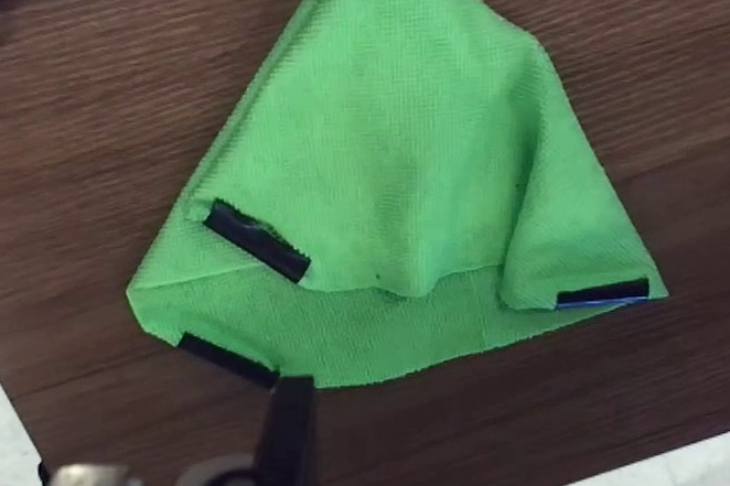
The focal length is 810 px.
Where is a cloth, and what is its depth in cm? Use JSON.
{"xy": [398, 161], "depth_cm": 31.9}
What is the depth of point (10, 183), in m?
0.330
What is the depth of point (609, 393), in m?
0.401
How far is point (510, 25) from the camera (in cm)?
31.0
